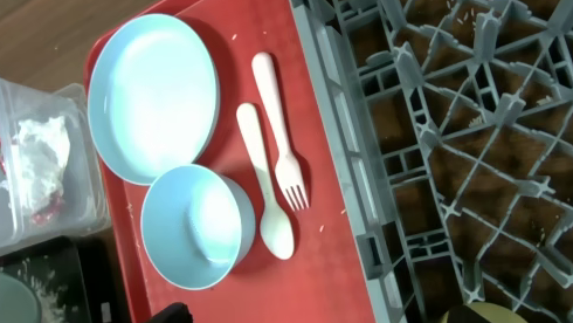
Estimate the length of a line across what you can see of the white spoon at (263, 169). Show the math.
True span: about 15.6 cm
Edge pixels: (250, 103), (282, 259)
Span in pixels = sqrt((282 - 250)^2 + (259 - 103)^2) = 159 px
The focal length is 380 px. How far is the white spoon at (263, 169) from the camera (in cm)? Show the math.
Distance = focal length * true span / span in pixels = 380 * 15.6 / 159 = 37.3 cm
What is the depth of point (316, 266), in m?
0.36
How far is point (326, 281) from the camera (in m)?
0.35
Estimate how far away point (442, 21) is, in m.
0.30
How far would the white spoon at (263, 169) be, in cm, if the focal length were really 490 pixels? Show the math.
Distance = focal length * true span / span in pixels = 490 * 15.6 / 159 = 48.1 cm
